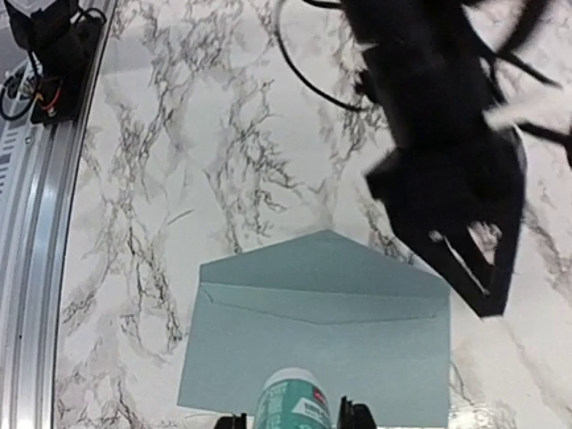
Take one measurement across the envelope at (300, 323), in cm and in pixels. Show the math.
Physical span ≈ 22.0 cm
Endpoints: (193, 315), (450, 336)
Span in pixels = √((450 - 193)² + (336 - 315)²) = 258 px
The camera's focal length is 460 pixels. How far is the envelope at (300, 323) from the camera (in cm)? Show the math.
Depth = focal length × physical span / span in pixels = 460 × 22.0 / 258 = 39.2 cm
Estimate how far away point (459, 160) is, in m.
0.180
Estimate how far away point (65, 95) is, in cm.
52.6
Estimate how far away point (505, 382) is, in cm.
32.8
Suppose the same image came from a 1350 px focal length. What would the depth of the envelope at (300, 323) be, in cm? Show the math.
Depth = focal length × physical span / span in pixels = 1350 × 22.0 / 258 = 115.1 cm
